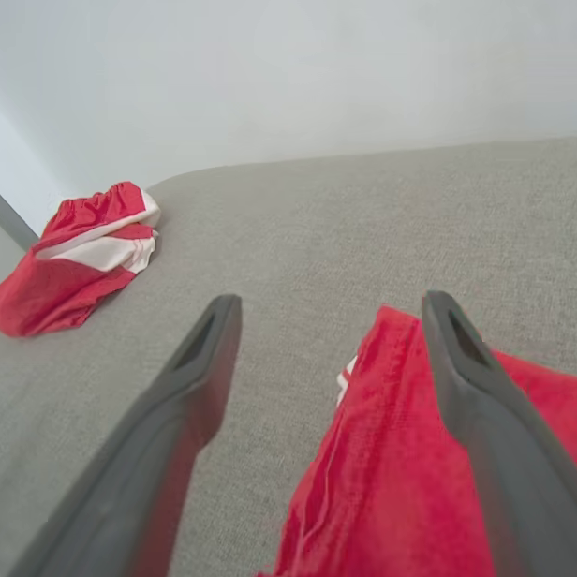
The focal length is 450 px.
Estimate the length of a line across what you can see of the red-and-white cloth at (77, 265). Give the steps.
Actual size ≈ 18.4 cm
Edges: (19, 335), (142, 189)
Apparent size = √((142 − 19)² + (335 − 189)²) = 191 px
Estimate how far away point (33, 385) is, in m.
0.33
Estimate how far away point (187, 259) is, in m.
0.37
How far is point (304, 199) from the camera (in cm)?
39.1
